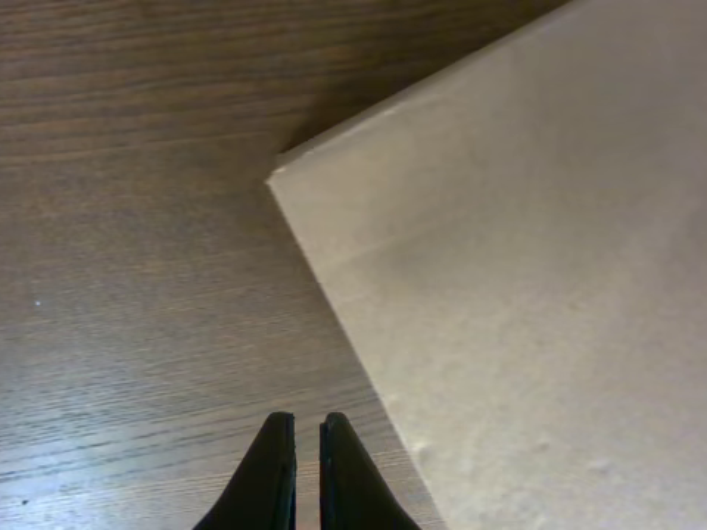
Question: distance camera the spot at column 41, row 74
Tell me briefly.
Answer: It's 194 millimeters away.

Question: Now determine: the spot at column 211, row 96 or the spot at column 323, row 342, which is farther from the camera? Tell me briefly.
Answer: The spot at column 323, row 342 is more distant.

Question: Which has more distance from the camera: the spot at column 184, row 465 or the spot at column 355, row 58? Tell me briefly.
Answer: The spot at column 184, row 465 is further.

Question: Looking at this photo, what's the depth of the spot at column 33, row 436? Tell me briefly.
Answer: Roughly 239 millimeters.

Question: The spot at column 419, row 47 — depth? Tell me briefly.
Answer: The camera is 212 millimeters from the spot at column 419, row 47.

